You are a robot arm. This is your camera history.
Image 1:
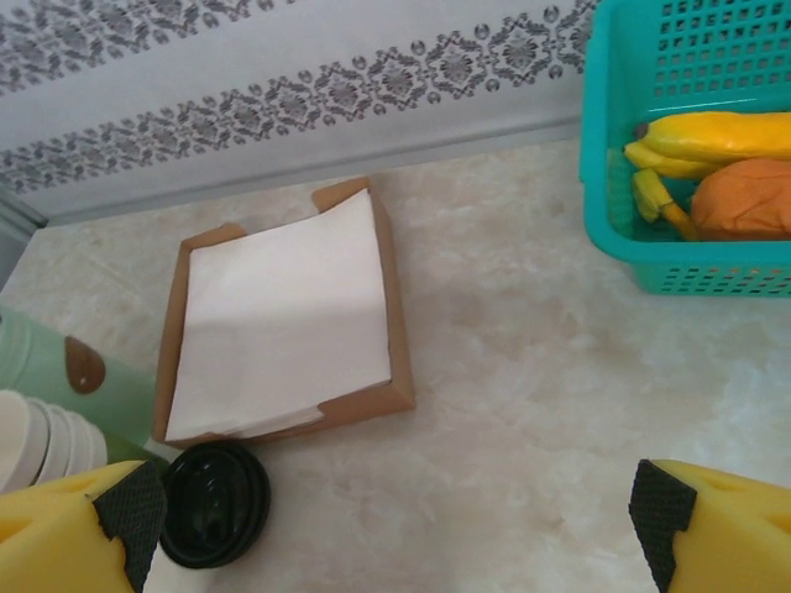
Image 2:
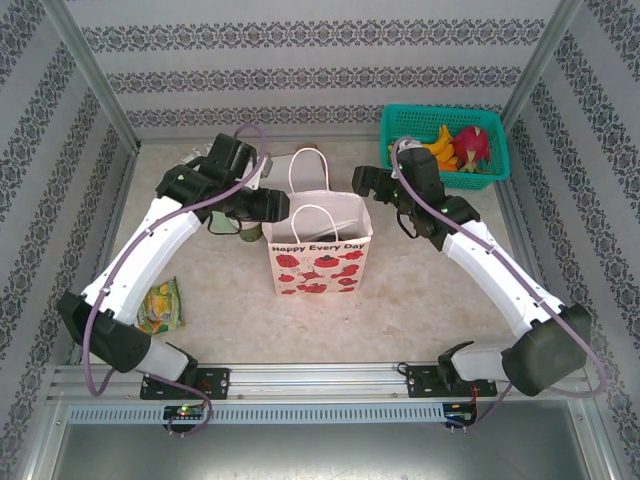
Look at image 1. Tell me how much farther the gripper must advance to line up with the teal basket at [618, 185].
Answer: roughly 27.8cm
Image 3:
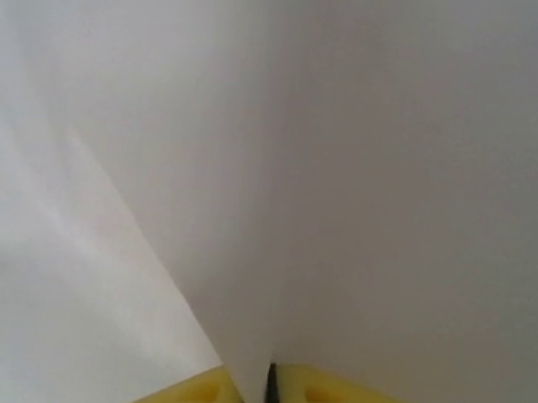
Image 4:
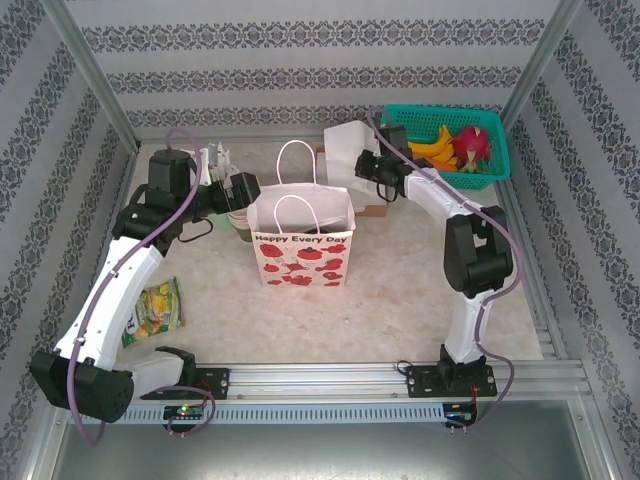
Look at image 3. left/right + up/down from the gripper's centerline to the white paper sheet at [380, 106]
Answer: 2.4cm to the right, 3.2cm up
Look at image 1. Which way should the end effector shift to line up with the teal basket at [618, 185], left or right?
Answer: right
